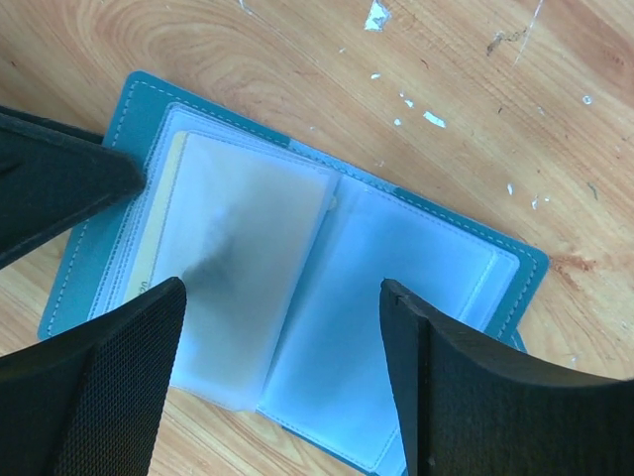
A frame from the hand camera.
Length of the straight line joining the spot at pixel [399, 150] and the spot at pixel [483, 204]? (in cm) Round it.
4 cm
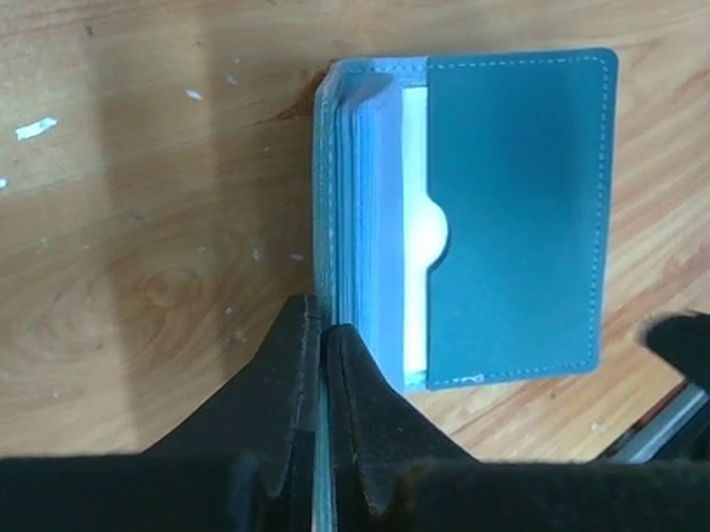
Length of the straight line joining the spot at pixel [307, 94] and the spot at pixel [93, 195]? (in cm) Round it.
6 cm
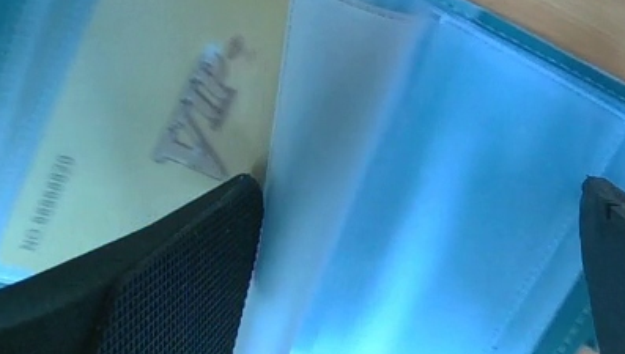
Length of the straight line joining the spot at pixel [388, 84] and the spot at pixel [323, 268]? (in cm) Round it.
5 cm
